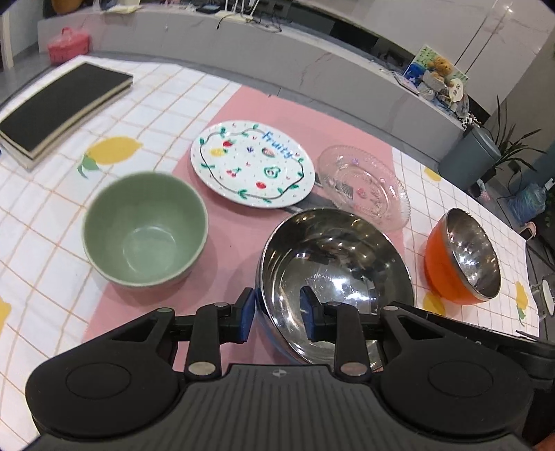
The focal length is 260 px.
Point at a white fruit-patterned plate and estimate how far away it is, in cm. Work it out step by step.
Position in the image: (252, 163)
Edge pixels: (194, 139), (312, 190)
Span in pixels = √((312 − 194)² + (190 − 139)²) = 129 px
Real span ≈ 14.8 cm
Depth = focal length × real span ÷ span in pixels = 260 × 14.8 ÷ 129 = 29.8 cm
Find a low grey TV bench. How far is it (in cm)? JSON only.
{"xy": [243, 49], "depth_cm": 109.3}
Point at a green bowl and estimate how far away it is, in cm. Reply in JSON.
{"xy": [144, 224], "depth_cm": 20.2}
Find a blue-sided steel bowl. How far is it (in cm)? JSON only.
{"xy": [340, 250], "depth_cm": 21.1}
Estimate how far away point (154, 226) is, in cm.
20.6
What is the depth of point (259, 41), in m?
1.050
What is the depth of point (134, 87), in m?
0.322
